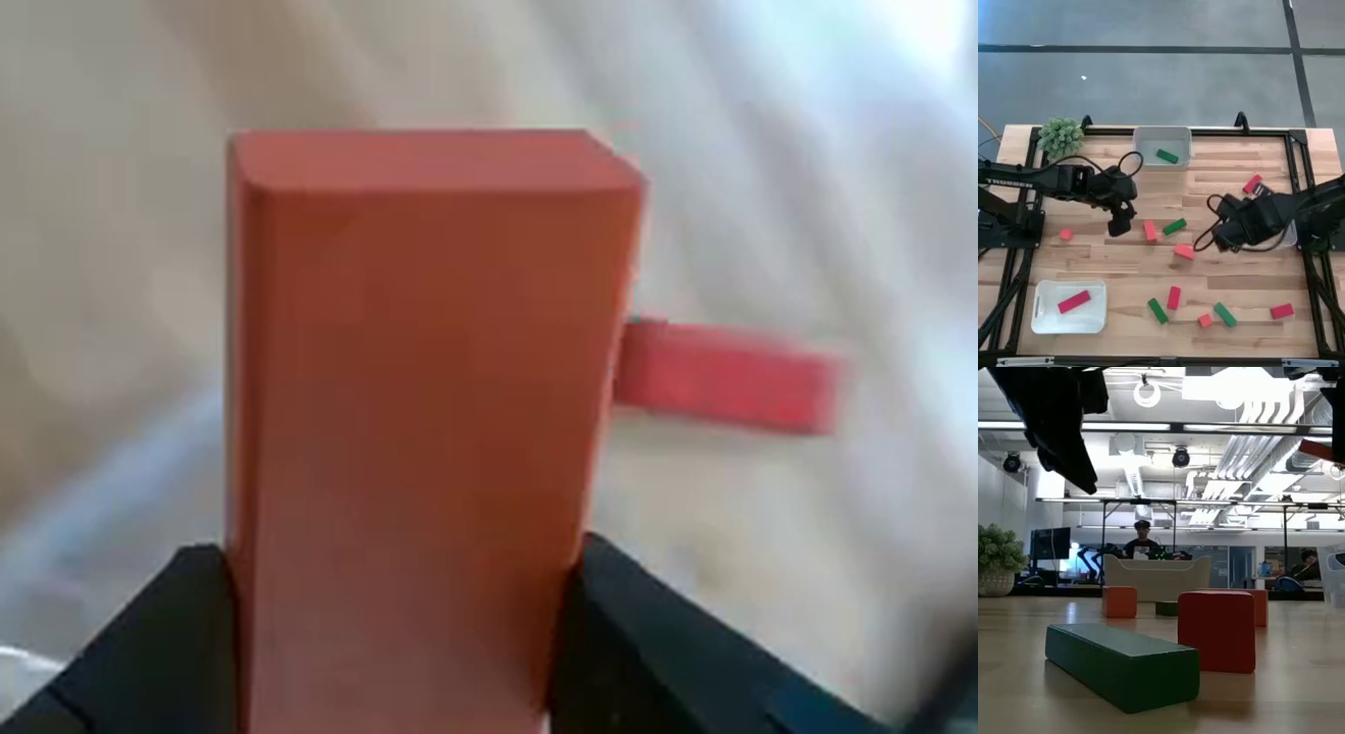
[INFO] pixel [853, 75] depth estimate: 395 millimeters
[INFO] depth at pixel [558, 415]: 93 millimeters
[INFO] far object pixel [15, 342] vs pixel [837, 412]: Pixel [837, 412]
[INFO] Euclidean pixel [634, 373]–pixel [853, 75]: 138 millimeters
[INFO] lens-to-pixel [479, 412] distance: 91 millimeters
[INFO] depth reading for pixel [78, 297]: 262 millimeters
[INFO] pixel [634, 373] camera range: 331 millimeters
